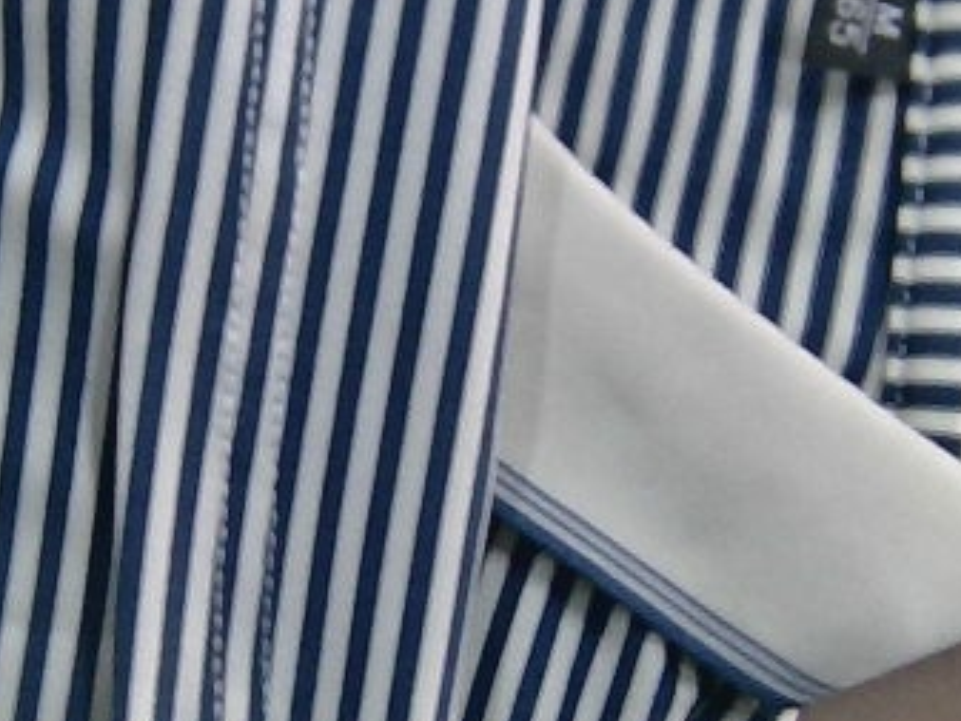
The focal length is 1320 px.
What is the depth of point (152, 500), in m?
0.16
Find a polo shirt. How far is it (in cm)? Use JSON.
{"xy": [163, 443], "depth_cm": 16.2}
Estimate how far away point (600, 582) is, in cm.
16.9
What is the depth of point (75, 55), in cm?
16.4
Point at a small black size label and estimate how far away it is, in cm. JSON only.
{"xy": [859, 35], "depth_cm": 17.4}
